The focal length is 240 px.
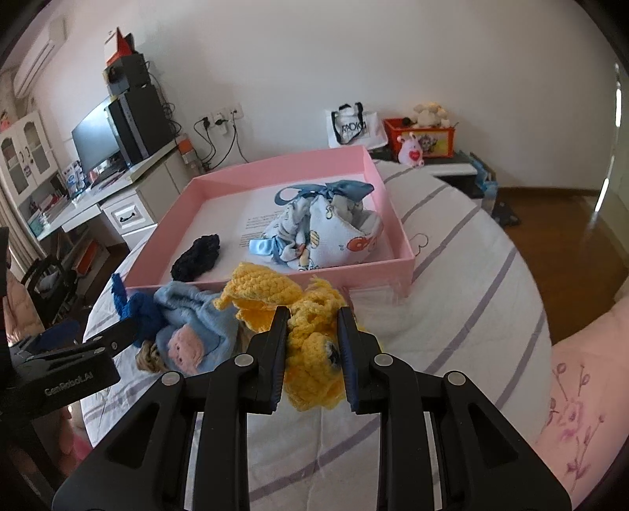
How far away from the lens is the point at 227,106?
109.5 centimetres

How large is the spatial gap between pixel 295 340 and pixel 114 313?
0.300 meters

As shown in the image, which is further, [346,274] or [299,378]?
[346,274]

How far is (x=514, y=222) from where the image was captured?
1.179 m

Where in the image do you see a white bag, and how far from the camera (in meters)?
[350,126], 1.068 meters

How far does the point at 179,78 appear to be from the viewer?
0.942m

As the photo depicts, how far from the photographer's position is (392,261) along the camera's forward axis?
6.63 inches

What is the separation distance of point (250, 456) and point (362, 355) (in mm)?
128

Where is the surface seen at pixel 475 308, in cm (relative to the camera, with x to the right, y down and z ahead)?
(14.0, 4.5, 17.0)

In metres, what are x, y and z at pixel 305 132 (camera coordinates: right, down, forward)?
(-0.031, -0.672, 1.211)

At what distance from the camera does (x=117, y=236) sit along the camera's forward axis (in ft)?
5.939

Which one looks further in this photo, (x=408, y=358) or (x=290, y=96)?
(x=290, y=96)

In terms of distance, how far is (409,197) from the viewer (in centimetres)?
29.7

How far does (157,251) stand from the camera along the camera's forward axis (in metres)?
0.279

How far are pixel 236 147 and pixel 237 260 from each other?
48.52 inches

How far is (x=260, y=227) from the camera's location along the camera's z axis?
30.7 cm

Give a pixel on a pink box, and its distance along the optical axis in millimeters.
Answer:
(397, 220), 202 millimeters

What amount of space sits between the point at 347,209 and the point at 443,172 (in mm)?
1028

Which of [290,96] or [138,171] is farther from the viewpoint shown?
[290,96]
